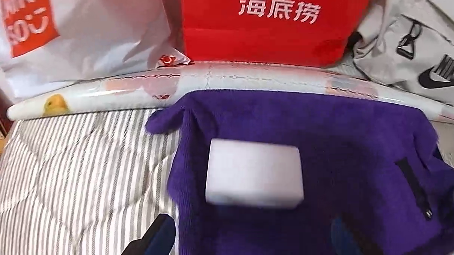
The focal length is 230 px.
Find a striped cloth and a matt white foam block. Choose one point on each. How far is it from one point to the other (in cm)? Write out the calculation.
Striped cloth: pixel (80, 189), depth ≈ 18.6 cm
Matt white foam block: pixel (248, 173), depth ≈ 18.7 cm
Difference across the image ≈ 17.3 cm
Depth difference = 18.7 - 18.6 = 0.1 cm
Distance = √(difference across the image² + depth difference²) = √(17.3² + 0.1²) = 17.3 cm
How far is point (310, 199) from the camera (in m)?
0.218
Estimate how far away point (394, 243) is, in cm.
20.8
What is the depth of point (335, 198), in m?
0.224
